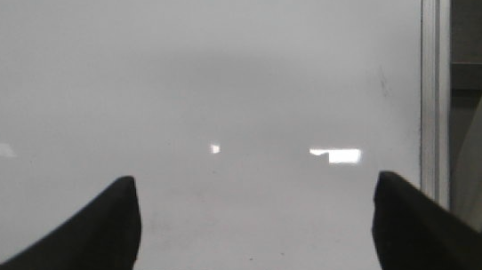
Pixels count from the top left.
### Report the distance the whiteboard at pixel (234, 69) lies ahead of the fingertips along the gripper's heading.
20 cm

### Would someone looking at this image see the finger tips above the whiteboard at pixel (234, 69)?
No

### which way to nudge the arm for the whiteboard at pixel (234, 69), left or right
Left

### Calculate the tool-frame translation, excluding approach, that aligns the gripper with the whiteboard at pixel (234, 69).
Left by 2 cm, down by 3 cm

